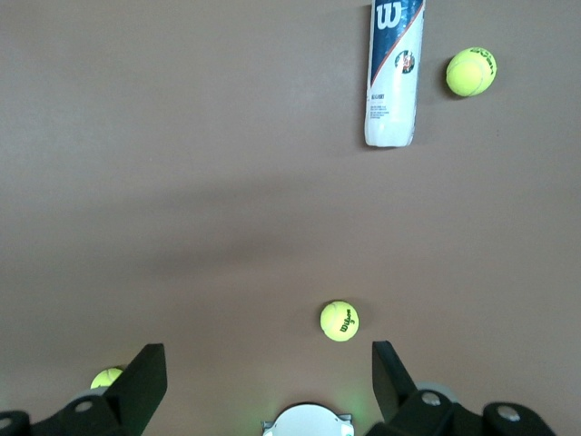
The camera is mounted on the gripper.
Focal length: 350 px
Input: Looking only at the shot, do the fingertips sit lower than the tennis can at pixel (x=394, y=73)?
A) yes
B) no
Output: A
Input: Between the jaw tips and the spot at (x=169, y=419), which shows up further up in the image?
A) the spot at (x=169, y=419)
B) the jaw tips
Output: B
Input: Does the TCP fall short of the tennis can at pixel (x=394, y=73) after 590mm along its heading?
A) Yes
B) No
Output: B
